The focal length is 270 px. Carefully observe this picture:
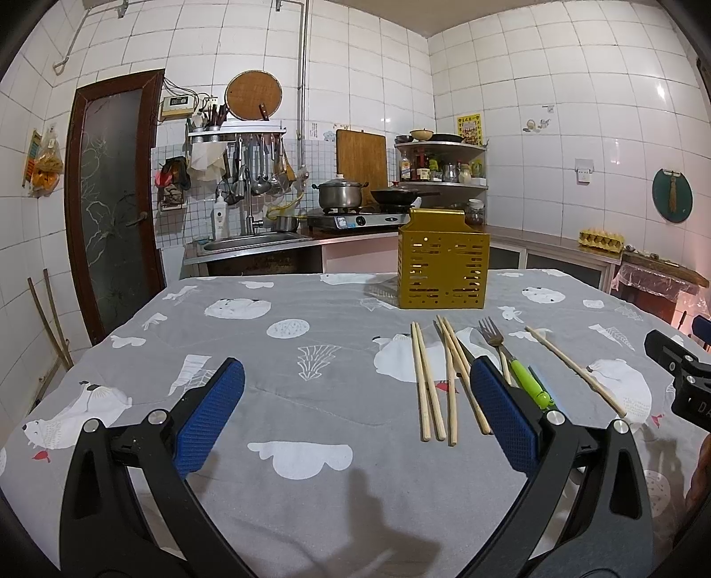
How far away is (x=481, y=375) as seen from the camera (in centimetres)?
9.5

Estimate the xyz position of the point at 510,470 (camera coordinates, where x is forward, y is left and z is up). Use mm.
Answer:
(146, -117, -140)

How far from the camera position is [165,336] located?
33.3 cm

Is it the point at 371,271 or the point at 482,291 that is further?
the point at 371,271

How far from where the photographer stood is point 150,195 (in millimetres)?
1197

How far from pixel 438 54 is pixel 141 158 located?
2.679 m

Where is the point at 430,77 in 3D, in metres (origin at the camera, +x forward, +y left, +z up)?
(2.080, -0.744, 2.035)

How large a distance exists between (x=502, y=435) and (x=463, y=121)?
257.5 centimetres

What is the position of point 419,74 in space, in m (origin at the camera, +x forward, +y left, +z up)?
(1.999, -0.608, 1.975)

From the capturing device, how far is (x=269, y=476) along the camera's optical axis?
0.510 feet

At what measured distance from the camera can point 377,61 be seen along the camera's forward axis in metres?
1.739

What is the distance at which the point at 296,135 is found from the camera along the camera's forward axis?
1.589m

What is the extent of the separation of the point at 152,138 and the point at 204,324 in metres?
1.476

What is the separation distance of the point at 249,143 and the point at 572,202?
84.71 inches

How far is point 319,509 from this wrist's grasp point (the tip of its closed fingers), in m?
0.115

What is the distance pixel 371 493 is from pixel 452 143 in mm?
2185

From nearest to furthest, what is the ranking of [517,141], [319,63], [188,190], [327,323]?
[327,323]
[188,190]
[319,63]
[517,141]

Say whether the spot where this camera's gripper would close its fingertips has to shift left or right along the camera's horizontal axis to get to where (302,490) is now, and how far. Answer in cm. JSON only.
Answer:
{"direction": "left", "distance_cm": 3.6}

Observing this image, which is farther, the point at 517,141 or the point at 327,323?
the point at 517,141

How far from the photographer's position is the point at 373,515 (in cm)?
12.9

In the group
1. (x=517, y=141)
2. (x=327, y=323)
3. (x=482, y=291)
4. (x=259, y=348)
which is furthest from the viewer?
(x=517, y=141)

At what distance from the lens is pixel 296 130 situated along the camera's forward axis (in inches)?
62.26

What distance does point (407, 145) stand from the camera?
199.0cm

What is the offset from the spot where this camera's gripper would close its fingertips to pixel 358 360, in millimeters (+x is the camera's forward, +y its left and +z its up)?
(182, -4, -56)

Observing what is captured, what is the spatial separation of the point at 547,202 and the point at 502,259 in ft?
2.304

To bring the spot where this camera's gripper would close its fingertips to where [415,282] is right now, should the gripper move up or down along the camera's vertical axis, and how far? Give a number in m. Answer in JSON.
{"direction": "up", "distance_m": 0.037}
